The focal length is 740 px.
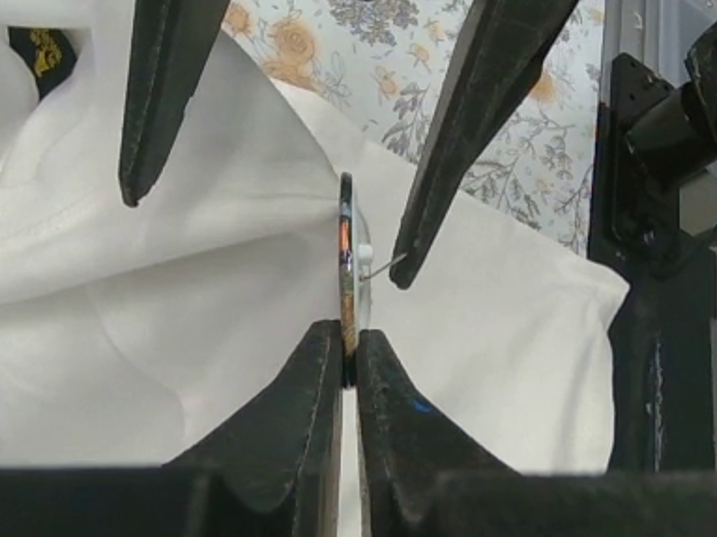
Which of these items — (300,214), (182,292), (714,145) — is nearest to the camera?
(300,214)

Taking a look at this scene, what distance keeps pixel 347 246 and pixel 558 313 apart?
1.108 ft

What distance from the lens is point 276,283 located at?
0.659ft

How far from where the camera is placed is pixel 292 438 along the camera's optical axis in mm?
88

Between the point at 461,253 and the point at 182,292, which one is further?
the point at 461,253

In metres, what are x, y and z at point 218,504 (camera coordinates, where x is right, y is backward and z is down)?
(-0.006, -0.034, 0.011)

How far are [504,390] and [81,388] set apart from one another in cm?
26.0

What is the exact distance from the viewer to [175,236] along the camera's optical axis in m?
0.18

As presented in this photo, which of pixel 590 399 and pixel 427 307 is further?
pixel 590 399

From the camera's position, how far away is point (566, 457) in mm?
423

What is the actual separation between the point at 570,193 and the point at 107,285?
0.39 m

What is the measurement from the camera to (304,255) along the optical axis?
19.3 cm

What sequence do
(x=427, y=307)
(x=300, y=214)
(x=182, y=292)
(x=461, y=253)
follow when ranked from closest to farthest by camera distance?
(x=300, y=214) < (x=182, y=292) < (x=427, y=307) < (x=461, y=253)

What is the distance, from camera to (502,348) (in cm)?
43.1

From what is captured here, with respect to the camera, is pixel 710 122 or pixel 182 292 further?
pixel 710 122

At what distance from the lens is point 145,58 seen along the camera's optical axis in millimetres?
139

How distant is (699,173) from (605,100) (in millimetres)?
94

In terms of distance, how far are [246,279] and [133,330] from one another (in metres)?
0.04

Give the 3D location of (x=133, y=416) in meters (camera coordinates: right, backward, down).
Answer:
(-0.070, -0.228, 0.046)

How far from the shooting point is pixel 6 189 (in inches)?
8.19

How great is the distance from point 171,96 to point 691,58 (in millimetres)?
468

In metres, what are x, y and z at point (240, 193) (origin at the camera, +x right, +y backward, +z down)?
(-0.029, -0.182, -0.019)

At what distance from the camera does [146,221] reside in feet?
0.62
